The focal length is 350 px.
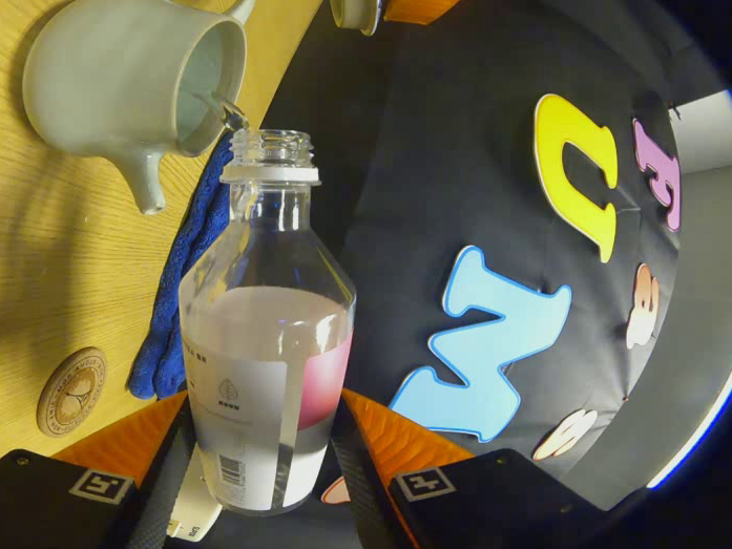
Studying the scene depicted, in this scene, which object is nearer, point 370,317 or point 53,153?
point 53,153

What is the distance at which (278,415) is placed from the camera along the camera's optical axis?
0.088m

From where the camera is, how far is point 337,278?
99 mm

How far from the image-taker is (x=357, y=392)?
488mm

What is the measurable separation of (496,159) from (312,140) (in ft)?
0.984

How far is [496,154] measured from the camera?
1.605 ft

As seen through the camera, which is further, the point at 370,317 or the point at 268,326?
the point at 370,317

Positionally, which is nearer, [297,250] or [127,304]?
[297,250]

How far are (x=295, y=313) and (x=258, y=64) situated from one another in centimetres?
38.7

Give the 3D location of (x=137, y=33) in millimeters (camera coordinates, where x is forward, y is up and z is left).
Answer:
(60, 90, 65)

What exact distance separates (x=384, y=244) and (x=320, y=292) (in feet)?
1.255

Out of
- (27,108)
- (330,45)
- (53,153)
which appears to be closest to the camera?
(27,108)

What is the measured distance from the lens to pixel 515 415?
1.939 feet

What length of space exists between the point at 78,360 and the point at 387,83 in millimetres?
566

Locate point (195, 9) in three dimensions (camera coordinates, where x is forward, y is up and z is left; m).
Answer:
(0.071, 0.109, 0.050)

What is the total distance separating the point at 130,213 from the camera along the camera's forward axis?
20.4 centimetres

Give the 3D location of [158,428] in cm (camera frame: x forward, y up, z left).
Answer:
(8.8, -6.5, 6.7)

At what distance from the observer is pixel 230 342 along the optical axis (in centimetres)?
7.8

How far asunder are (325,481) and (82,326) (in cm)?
53.7

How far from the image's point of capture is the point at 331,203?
450 mm

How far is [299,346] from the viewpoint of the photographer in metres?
0.083

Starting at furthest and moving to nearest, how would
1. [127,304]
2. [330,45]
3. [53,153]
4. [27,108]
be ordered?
[330,45] > [127,304] > [53,153] > [27,108]

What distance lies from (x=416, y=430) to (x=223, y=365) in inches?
2.90
